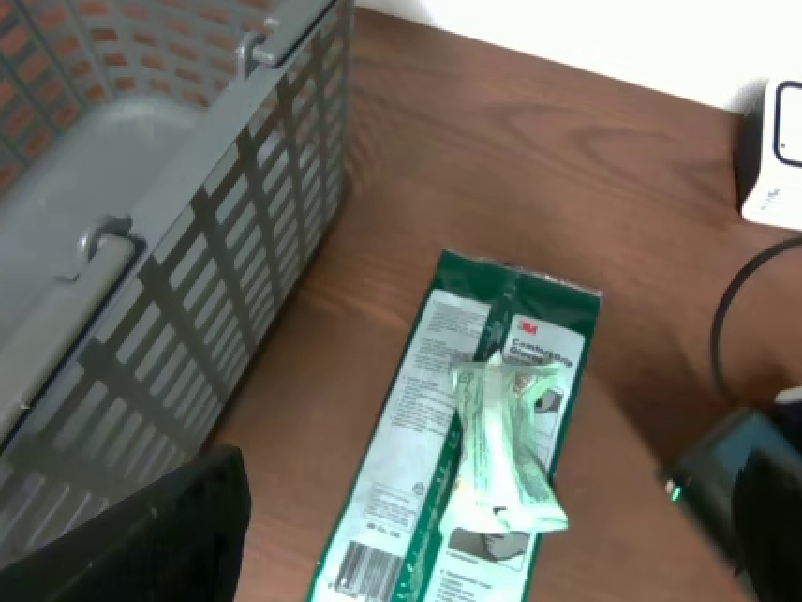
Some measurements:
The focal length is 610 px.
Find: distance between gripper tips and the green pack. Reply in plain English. The green pack sits 403 millimeters from the gripper's fingertips.
